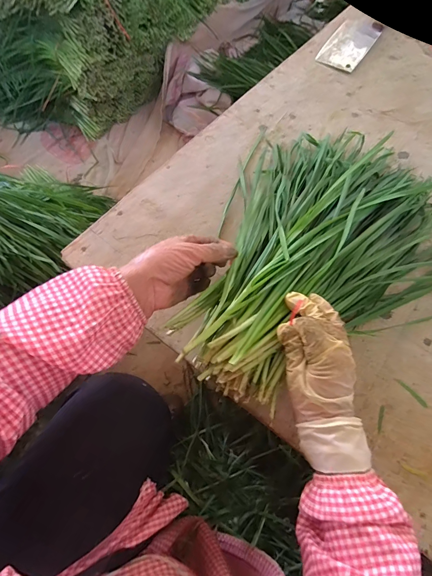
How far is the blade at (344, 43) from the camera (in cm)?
70.2
